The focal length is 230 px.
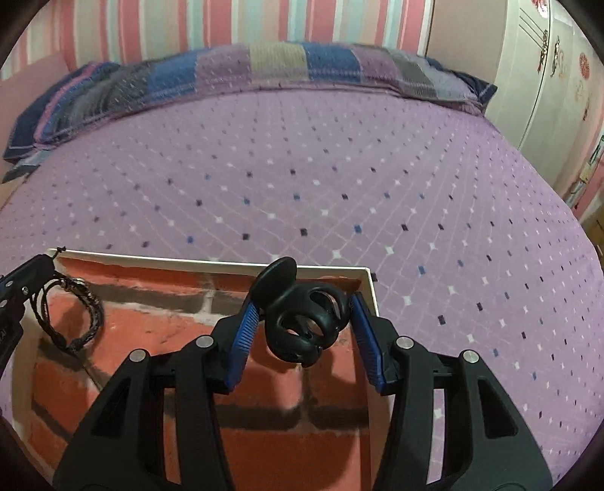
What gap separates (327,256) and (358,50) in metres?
0.79

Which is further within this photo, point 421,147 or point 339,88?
point 339,88

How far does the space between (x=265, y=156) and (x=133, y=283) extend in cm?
22.9

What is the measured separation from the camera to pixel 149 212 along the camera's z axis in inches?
8.80

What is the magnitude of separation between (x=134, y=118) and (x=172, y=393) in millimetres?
698

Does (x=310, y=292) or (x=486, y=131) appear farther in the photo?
(x=486, y=131)

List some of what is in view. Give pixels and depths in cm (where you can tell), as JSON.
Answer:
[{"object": "black hair clip", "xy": [302, 321], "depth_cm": 10.3}, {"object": "black cord bracelet", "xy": [72, 314]}]

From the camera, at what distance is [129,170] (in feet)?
0.94

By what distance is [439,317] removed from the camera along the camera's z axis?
166mm

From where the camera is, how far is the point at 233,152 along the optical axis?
1.017ft

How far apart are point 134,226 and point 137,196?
57 mm

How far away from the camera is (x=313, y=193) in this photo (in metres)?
0.25

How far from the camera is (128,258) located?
0.15m

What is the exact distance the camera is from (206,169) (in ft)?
0.92

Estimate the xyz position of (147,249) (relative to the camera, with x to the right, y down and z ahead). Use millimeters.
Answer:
(-150, 9, 192)

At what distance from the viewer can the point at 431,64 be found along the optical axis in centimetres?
78.3

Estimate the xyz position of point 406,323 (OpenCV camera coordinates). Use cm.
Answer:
(8.3, 6.6, 16.4)
